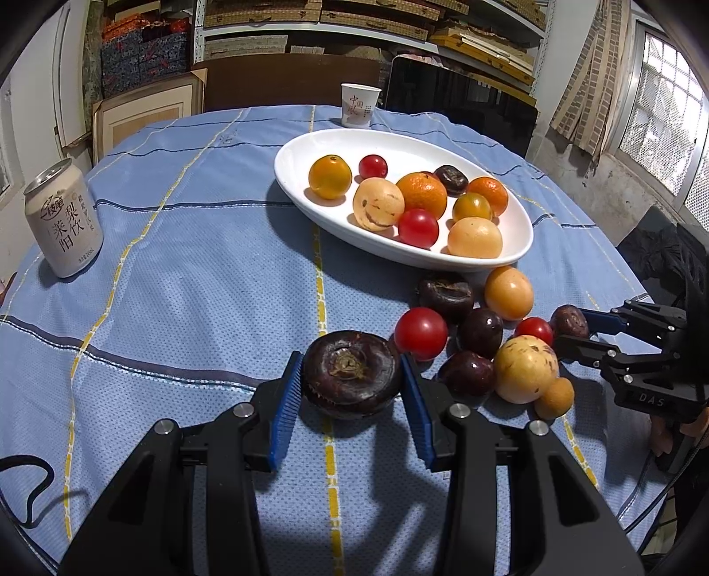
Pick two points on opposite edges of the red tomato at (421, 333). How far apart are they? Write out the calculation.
Actual size ≈ 2.9 cm
Edge pixels: (398, 320), (445, 346)
Size in pixels = sqrt((445 - 398)^2 + (346 - 320)^2) = 54 px
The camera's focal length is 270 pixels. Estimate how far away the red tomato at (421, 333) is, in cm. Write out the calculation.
Distance = focal length * actual size / size in pixels = 270 * 2.9 / 54 = 14.5 cm
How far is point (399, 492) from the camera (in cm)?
9.9
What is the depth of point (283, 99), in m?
1.002
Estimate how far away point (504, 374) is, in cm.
12.1
